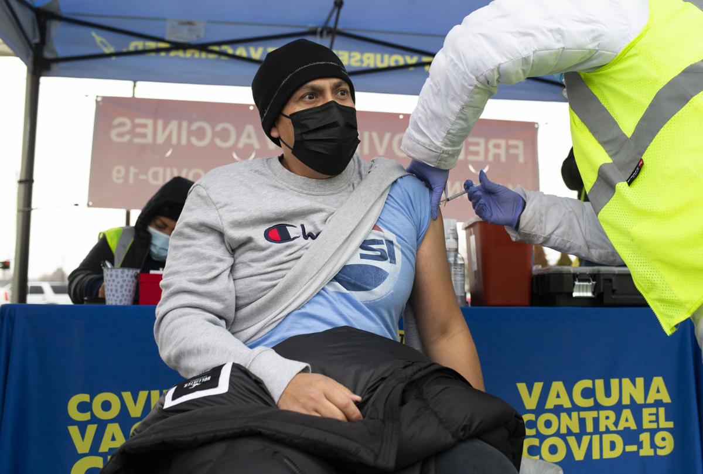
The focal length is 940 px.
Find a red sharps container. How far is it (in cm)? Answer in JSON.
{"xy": [497, 266], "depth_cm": 255.8}
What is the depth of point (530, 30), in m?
1.606
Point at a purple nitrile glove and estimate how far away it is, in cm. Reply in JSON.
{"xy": [430, 182], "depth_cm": 202.2}
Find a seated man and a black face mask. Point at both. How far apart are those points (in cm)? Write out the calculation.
Seated man: at (284, 225), depth ≈ 188.6 cm
Black face mask: at (324, 137), depth ≈ 196.8 cm
Difference in the image plane ≈ 20.2 cm
Depth difference = 196.8 - 188.6 = 8.2 cm
Straight-line distance = √(difference in the image plane² + depth difference²) = √(20.2² + 8.2²) = 21.8 cm
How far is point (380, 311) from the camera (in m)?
1.864
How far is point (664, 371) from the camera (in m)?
2.579
